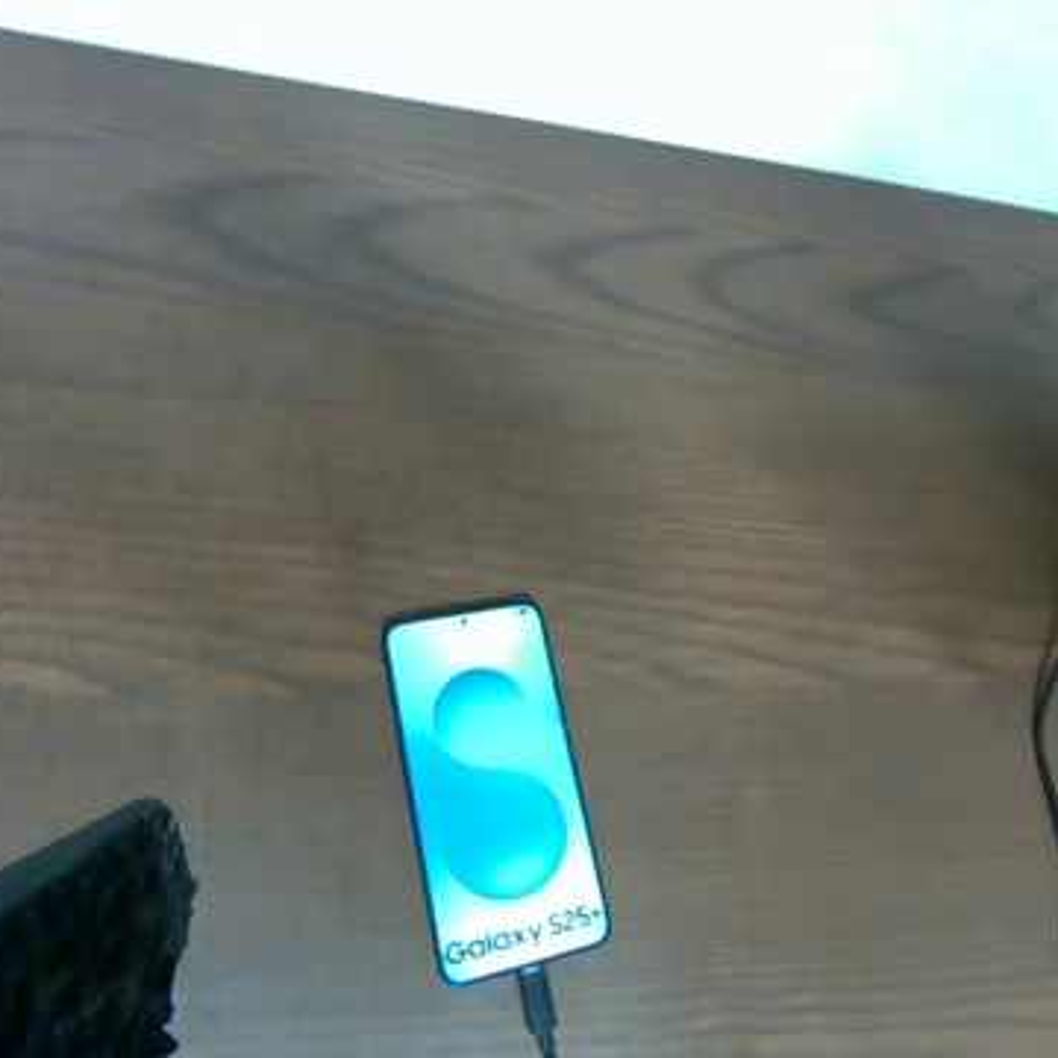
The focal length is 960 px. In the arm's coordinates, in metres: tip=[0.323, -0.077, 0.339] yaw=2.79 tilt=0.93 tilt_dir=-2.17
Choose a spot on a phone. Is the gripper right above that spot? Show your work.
Phone: pixel (483, 739)
Spot straight below the gripper: (374, 942)
Error right in the image ~ 0.037 m
Error up in the image ~ 0.086 m
Image right, in the arm's axes = (cos(yaw), sin(yaw)) = (cos(2.79), sin(2.79)) = (-0.939, 0.344)
Image up, in the arm's axes = (-sin(yaw), cos(yaw)) = (-0.344, -0.939)
Move = error right * image right + error up * image up = 0.037 * (-0.939, 0.344) + 0.086 * (-0.344, -0.939) = (-0.064, -0.068) m
Goal = tip + move = (0.323, -0.077) + (-0.064, -0.068) = (0.259, -0.145) m
Distance to move = sqrt((-0.064)**2 + (-0.068)**2) = 0.093 m
Lined up (within 0.02 m)? 0.093 >= 0.02, so no
